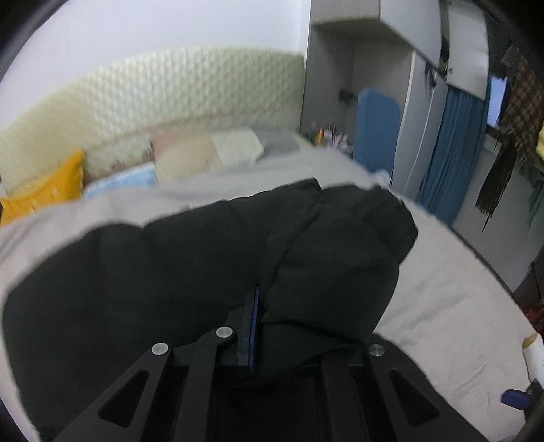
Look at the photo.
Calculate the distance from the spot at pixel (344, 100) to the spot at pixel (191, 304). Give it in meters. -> 1.436 metres
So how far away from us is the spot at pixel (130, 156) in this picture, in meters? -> 0.734 metres
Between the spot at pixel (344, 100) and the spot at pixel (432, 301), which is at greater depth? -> the spot at pixel (344, 100)
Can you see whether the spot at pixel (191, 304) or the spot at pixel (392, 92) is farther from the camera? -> the spot at pixel (392, 92)
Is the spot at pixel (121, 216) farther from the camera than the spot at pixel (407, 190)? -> nope
